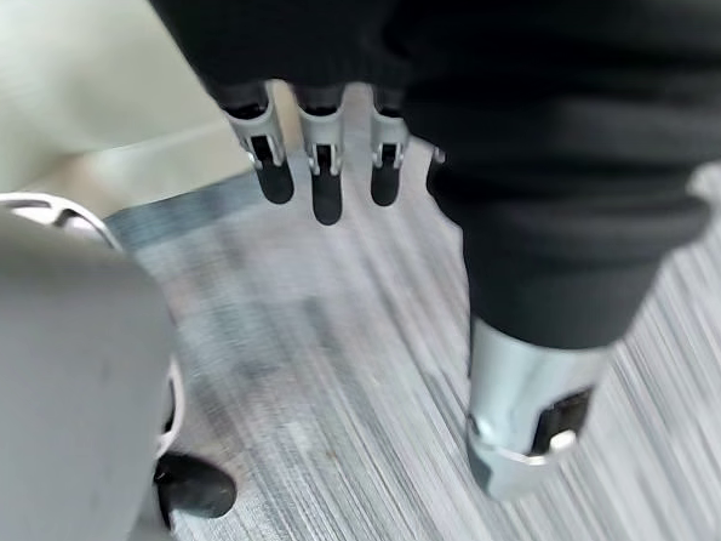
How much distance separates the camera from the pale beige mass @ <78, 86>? 11 inches.
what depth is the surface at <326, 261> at 22 inches.
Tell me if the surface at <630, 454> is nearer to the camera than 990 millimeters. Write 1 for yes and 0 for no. 1
